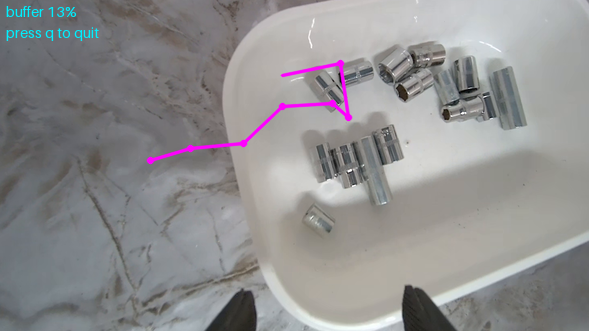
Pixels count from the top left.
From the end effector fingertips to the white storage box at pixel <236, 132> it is 8.5 cm.
